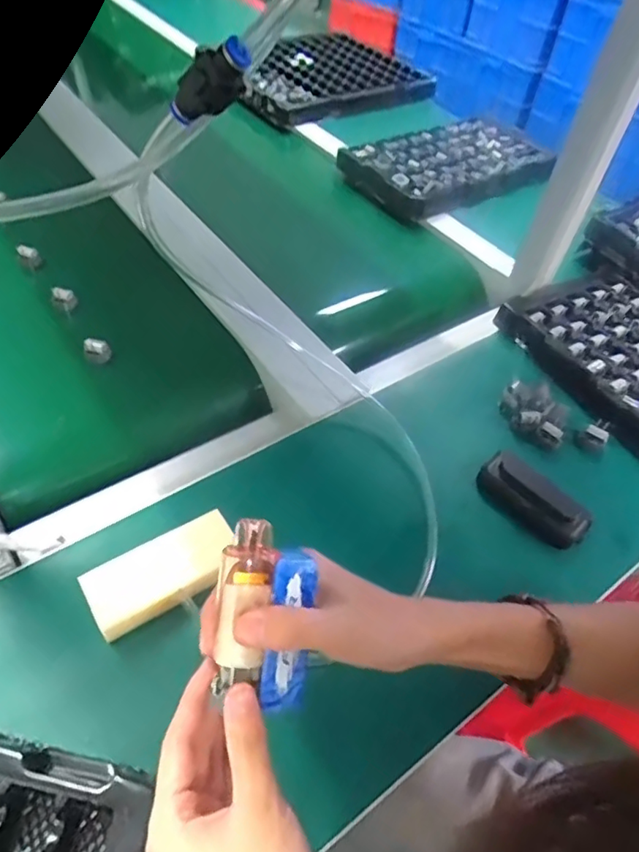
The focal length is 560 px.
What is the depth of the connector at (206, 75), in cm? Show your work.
Edges: (238, 37), (183, 124)
Actual size ≈ 4.9 cm
Apparent size = √((238 − 183)² + (124 − 37)²) = 103 px
Distance = focal length × actual size ÷ apparent size = 560 × 4.9 ÷ 103 = 26.6 cm
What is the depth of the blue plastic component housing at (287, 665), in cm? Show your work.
Edges: (300, 549), (277, 713)
Actual size ≈ 8.5 cm
Apparent size = √((300 − 277)² + (713 − 549)²) = 166 px
Distance = focal length × actual size ÷ apparent size = 560 × 8.5 ÷ 166 = 28.7 cm
